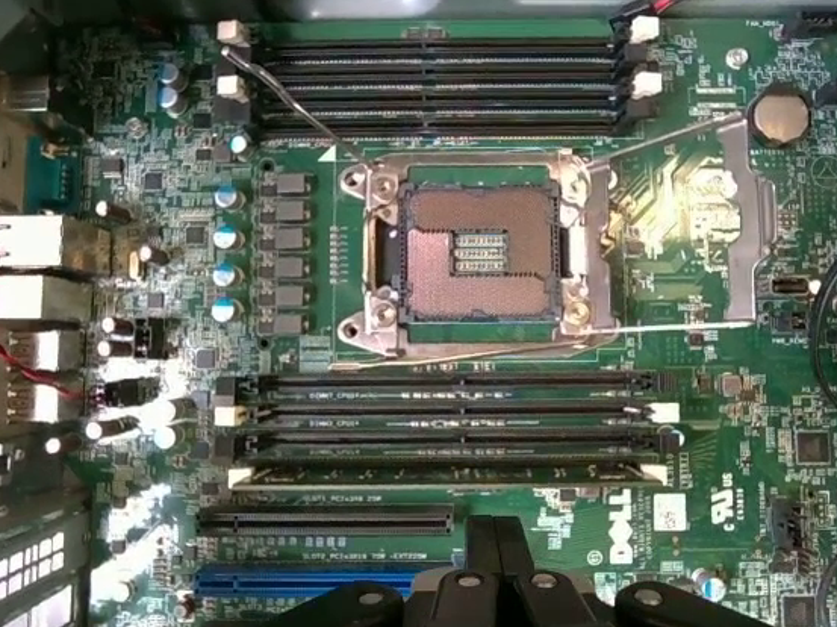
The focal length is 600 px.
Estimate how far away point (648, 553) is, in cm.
21.3
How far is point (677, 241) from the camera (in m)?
0.22
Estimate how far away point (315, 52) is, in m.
0.22
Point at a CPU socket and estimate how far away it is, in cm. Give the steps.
Location: (489, 264)
Endpoints: (364, 258), (601, 245)
Size in pixels = √((601 − 364)² + (258 − 245)²) = 237 px
True size ≈ 8.5 cm
Distance = focal length × true size / size in pixels = 600 × 8.5 / 237 = 21.5 cm
